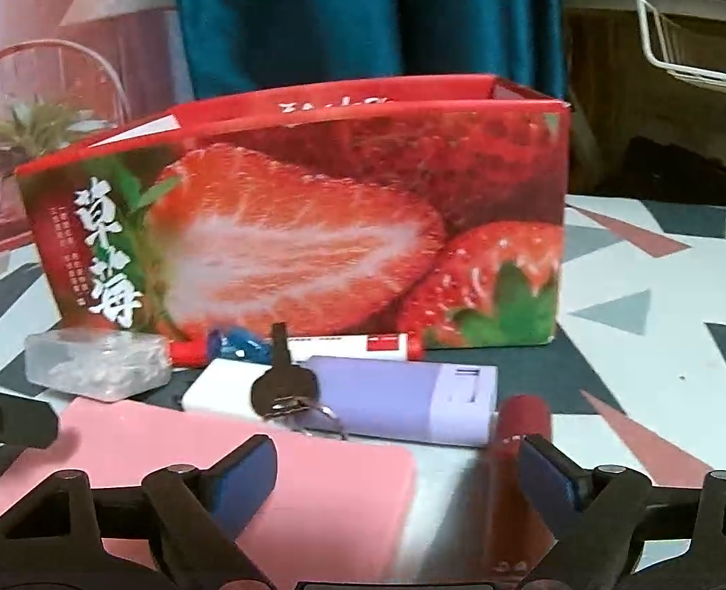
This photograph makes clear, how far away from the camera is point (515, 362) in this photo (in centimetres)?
25.7

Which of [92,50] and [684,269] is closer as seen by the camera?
[684,269]

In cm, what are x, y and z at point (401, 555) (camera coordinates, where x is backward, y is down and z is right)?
(-15.9, 8.8, 1.2)

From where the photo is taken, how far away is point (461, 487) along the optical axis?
186 mm

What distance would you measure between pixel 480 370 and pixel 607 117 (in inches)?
34.98

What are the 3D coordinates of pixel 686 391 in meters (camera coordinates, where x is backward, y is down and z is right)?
(-0.215, 0.046, 0.159)

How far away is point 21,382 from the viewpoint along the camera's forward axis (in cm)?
28.6

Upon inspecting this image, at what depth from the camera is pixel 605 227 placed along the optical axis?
1.358ft

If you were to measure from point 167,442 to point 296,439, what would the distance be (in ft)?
0.178

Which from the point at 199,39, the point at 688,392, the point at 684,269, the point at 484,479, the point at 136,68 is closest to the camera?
the point at 484,479

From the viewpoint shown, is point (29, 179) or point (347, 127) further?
point (29, 179)

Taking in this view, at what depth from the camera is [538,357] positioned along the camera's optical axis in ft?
0.853

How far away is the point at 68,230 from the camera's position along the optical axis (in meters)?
0.264

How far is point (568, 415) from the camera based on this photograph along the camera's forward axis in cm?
21.6

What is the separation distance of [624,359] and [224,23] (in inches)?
20.60

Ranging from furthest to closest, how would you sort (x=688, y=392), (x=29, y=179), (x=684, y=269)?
1. (x=684, y=269)
2. (x=29, y=179)
3. (x=688, y=392)

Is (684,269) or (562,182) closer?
(562,182)

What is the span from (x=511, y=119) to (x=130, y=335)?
229 millimetres

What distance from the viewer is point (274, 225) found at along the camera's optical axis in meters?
0.250

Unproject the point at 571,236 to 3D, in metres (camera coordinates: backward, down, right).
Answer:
(-0.402, -0.050, 0.172)

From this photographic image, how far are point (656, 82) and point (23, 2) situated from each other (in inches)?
49.30

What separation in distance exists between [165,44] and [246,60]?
0.536m

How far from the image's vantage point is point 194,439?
0.637 feet
